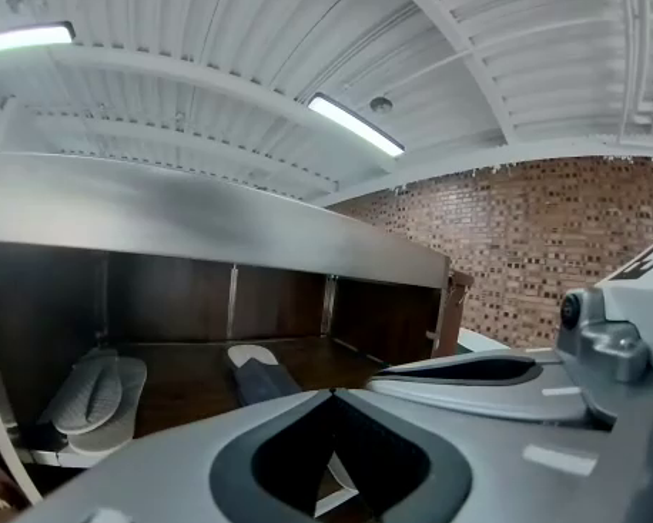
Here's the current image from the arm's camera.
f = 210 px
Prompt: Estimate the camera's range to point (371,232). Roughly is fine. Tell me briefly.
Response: Around 0.3 m.

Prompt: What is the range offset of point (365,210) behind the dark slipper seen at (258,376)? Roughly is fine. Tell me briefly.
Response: The gap is 3.3 m.

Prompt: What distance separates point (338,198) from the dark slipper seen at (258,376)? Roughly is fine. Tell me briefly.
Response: I get 4.2 m.

